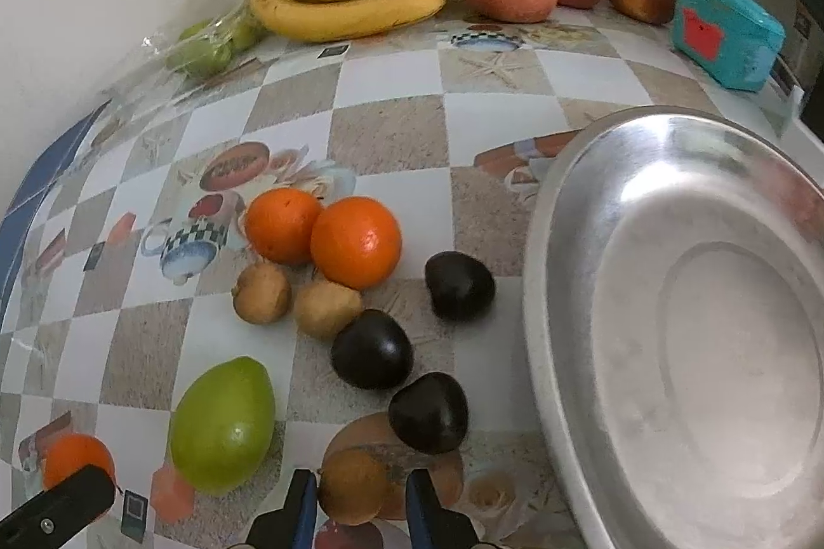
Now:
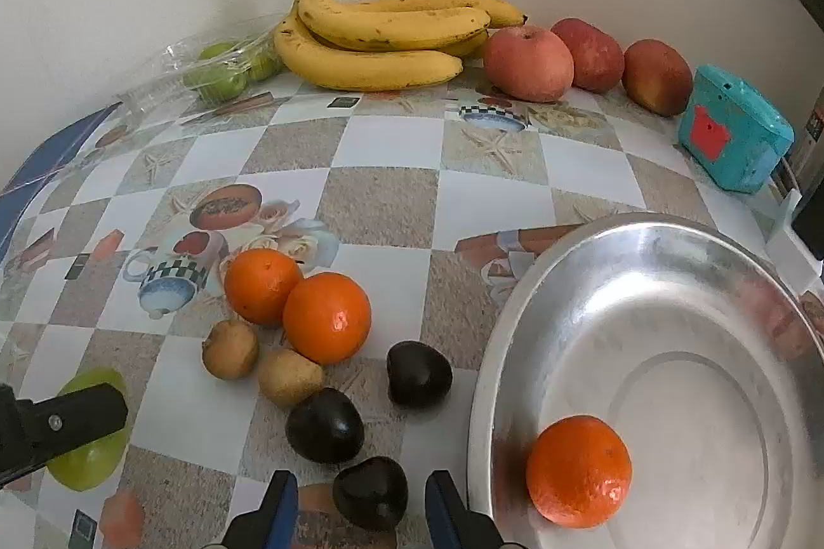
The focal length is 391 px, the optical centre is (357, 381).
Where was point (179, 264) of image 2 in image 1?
[196, 228]
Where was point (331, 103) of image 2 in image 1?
[321, 54]
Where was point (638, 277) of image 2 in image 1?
[662, 170]
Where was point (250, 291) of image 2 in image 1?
[272, 230]
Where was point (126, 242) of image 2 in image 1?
[139, 221]
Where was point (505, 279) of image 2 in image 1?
[529, 185]
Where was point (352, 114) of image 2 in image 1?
[344, 60]
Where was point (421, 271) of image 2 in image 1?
[443, 188]
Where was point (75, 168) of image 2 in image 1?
[75, 170]
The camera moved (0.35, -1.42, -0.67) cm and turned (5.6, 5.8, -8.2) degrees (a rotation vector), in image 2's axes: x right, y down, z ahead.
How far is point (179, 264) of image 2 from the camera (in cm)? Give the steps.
In image 1: (196, 228)
Lens distortion: too large to triangulate
Depth by eye ≈ 20.7 cm
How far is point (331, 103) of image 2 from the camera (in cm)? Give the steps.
In image 1: (321, 54)
Lens distortion: too large to triangulate
Depth by eye ≈ 24.5 cm
